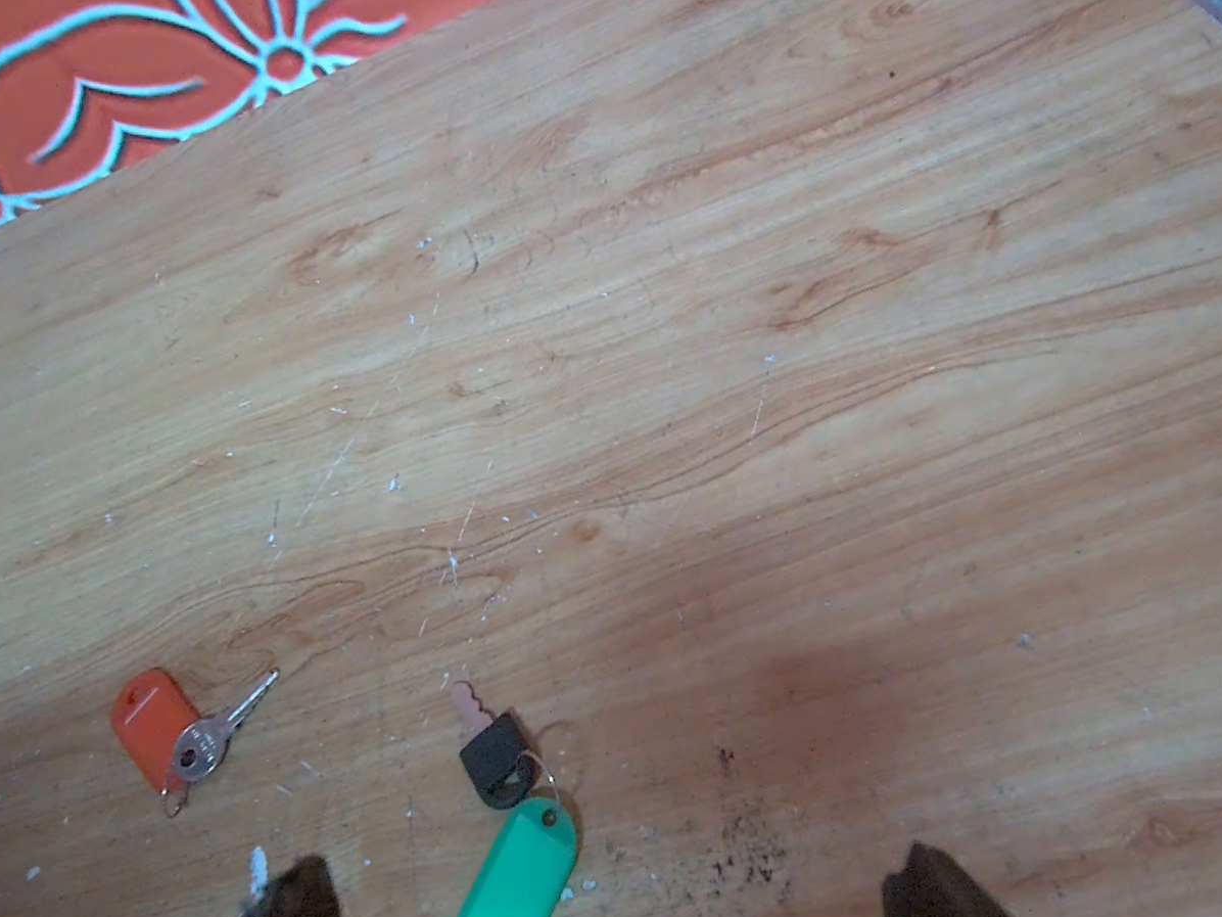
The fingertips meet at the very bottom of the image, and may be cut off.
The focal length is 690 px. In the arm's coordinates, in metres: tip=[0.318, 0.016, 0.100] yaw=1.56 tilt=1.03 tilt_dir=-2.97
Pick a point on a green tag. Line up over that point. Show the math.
Green tag: at (525, 874)
Where the gripper would land: (730, 915)
Gap right in the image ≈ -0.051 m
Gap up in the image ≈ 0.008 m
Image right, in the arm's axes = (cos(yaw), sin(yaw)) = (cos(1.56), sin(1.56)) = (0.011, 1.000)
Image up, in the arm's axes = (-sin(yaw), cos(yaw)) = (-1.000, 0.011)
Move = gap right × image right + gap up × image up = -0.051 × (0.011, 1.000) + 0.008 × (-1.000, 0.011) = (-0.009, -0.051) m
Target = tip + move = (0.318, 0.016) + (-0.009, -0.051) = (0.309, -0.035) m
Distance to move = √((-0.009)² + (-0.051)²) = 0.052 m
Lined up before the move (within 0.02 m)? 0.052 ≥ 0.02, so no
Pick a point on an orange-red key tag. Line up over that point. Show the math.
Orange-red key tag: at (178, 746)
Where the gripper would land: (730, 915)
Gap right in the image ≈ -0.176 m
Gap up in the image ≈ 0.044 m
Image right, in the arm's axes = (cos(yaw), sin(yaw)) = (cos(1.56), sin(1.56)) = (0.011, 1.000)
Image up, in the arm's axes = (-sin(yaw), cos(yaw)) = (-1.000, 0.011)
Move = gap right × image right + gap up × image up = -0.176 × (0.011, 1.000) + 0.044 × (-1.000, 0.011) = (-0.046, -0.176) m
Target = tip + move = (0.318, 0.016) + (-0.046, -0.176) = (0.272, -0.160) m
Distance to move = √((-0.046)² + (-0.176)²) = 0.182 m
Lined up before the move (within 0.02 m)? 0.182 ≥ 0.02, so no
